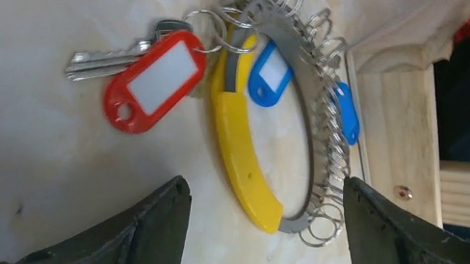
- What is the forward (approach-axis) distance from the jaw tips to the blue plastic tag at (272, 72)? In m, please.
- ~0.064 metres
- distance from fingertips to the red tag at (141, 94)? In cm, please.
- ~5.8 centimetres
